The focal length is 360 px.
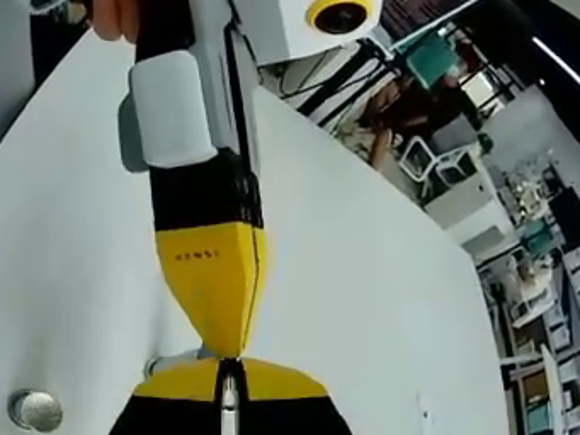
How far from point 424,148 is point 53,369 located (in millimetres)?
2418

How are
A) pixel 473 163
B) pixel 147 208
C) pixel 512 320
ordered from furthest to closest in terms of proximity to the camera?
pixel 512 320, pixel 473 163, pixel 147 208

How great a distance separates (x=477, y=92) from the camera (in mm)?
5000

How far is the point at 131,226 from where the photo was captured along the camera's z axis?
268 millimetres

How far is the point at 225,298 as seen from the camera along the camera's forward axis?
10.7cm

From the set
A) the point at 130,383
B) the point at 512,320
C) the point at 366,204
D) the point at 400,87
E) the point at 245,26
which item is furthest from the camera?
the point at 512,320

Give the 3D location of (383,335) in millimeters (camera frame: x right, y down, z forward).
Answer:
(131, 157, 461)

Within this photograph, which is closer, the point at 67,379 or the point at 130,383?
the point at 67,379

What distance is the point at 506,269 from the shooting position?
3.688 m

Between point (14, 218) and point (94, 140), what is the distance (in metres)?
0.111

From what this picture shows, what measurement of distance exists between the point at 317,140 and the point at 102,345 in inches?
19.12

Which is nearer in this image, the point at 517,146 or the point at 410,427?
the point at 410,427

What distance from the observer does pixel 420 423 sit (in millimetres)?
433

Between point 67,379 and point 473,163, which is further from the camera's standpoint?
point 473,163

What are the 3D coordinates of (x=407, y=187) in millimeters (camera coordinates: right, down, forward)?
(1116, -265, 3282)

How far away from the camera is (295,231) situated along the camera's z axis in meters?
0.426

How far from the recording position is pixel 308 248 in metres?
0.429

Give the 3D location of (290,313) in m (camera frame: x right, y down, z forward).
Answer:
(0.002, 0.095, 0.351)

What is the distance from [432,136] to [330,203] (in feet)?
7.049

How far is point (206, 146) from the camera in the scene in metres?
0.095

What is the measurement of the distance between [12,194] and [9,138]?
0.178 feet

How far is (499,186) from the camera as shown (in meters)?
4.632

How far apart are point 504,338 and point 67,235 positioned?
4896 mm
